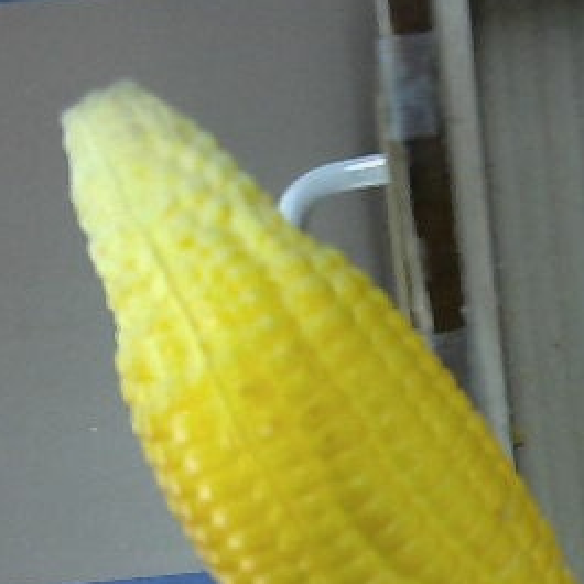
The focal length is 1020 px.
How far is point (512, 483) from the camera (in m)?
0.155
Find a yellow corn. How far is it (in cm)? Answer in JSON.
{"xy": [371, 534], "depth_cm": 14.1}
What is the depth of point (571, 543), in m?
0.301
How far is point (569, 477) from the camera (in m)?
0.297
